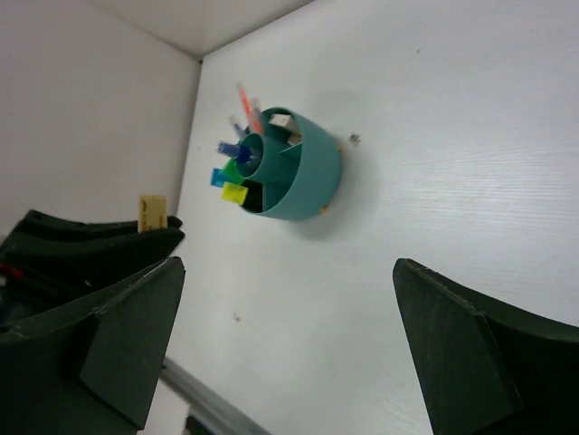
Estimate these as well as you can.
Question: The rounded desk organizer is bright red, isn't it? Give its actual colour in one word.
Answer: Teal

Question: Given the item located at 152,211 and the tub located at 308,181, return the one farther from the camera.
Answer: tub

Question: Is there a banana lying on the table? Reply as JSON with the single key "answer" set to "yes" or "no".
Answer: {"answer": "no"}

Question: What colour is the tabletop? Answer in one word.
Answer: White

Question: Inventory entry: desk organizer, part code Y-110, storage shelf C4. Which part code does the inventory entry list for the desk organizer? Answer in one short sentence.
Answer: The listed part code is Y-110.

